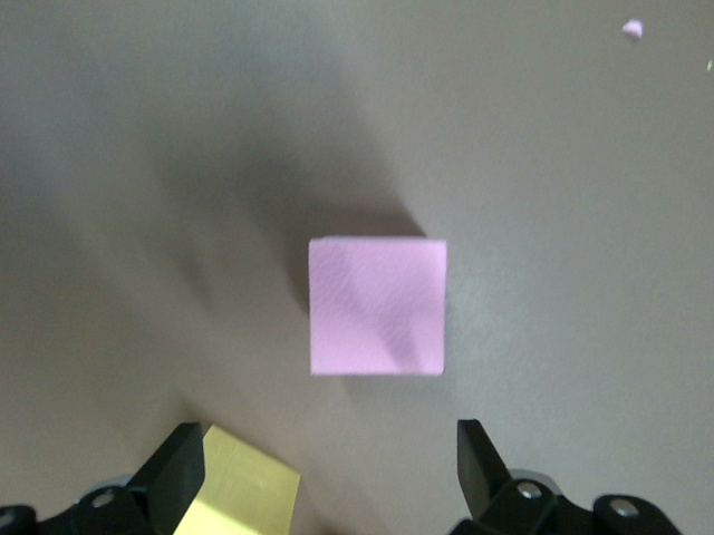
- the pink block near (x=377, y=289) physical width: 2.3 inches
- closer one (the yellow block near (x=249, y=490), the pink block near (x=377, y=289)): the pink block
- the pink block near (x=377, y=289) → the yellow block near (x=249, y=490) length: 5.4 inches
